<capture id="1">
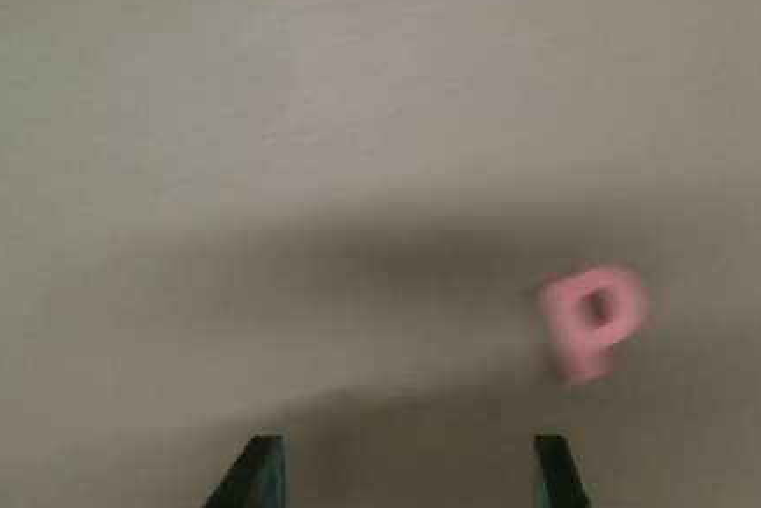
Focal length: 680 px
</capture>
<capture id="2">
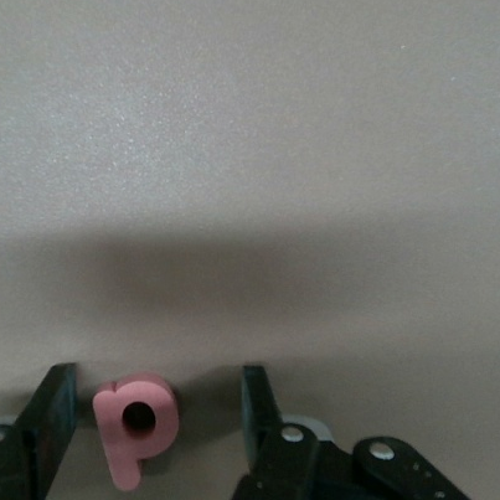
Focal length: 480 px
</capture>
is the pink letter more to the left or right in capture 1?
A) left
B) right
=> B)
